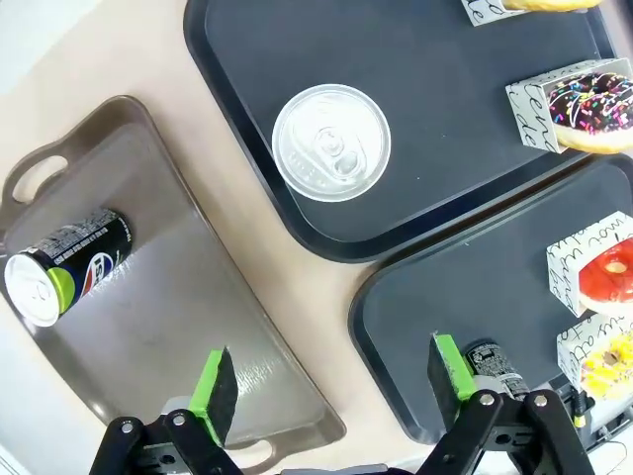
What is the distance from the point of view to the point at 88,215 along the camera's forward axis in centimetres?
28.2

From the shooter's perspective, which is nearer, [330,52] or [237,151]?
[330,52]

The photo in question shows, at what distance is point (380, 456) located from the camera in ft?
1.281

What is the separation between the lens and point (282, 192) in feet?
0.900

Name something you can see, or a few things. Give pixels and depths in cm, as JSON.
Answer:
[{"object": "greyish can", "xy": [331, 143], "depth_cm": 14.8}]

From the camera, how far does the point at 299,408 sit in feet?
1.166

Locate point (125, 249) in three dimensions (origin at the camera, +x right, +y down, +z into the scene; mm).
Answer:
(-161, 6, 274)

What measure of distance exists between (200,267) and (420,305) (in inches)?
7.76

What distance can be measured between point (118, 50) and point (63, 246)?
16.6 cm

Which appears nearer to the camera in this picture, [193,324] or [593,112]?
[593,112]

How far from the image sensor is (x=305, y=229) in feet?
0.927

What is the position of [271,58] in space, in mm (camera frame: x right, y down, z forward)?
(-33, -135, 239)

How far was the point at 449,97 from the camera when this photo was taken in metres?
0.246

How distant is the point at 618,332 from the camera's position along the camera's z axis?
11.01 inches

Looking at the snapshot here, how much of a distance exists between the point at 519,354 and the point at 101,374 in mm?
478

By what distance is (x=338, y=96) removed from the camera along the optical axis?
14.0 centimetres

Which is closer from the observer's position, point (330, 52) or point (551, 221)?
point (330, 52)

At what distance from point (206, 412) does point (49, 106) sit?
311 mm
